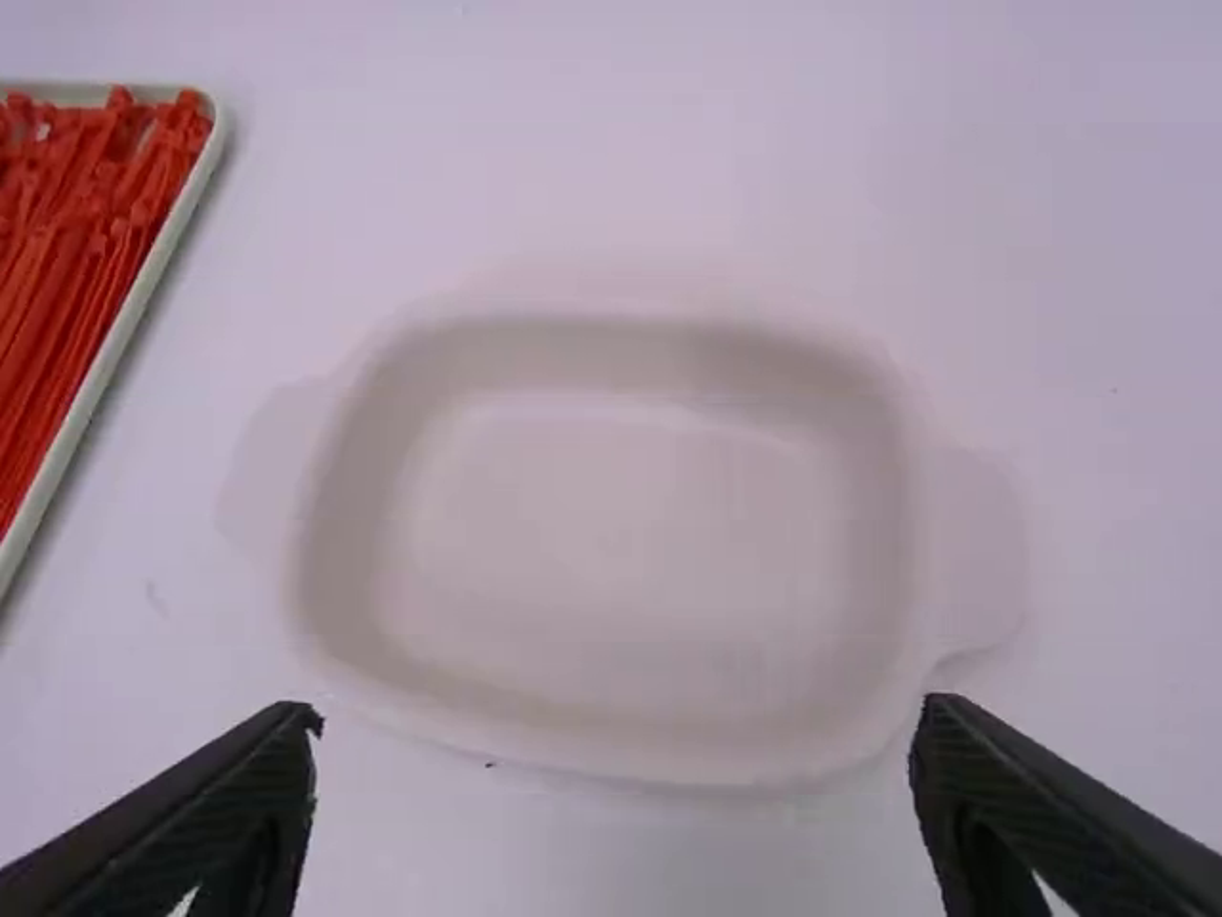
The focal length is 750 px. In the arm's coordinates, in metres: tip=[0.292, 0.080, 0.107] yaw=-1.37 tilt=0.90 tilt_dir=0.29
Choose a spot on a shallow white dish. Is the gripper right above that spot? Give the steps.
Shallow white dish: at (608, 549)
Spot straight below the gripper: (666, 779)
Offset right in the image ≈ -0.020 m
Offset up in the image ≈ 0.074 m
Image right, in the arm's axes = (cos(yaw), sin(yaw)) = (cos(-1.37), sin(-1.37)) = (0.199, -0.980)
Image up, in the arm's axes = (-sin(yaw), cos(yaw)) = (0.980, 0.199)
Move = offset right × image right + offset up × image up = -0.020 × (0.199, -0.980) + 0.074 × (0.980, 0.199) = (0.069, 0.034) m
Target = tip + move = (0.292, 0.080) + (0.069, 0.034) = (0.361, 0.114) m
Distance to move = √(0.069² + 0.034²) = 0.077 m
Lined up (within 0.02 m)? 0.077 ≥ 0.02, so no
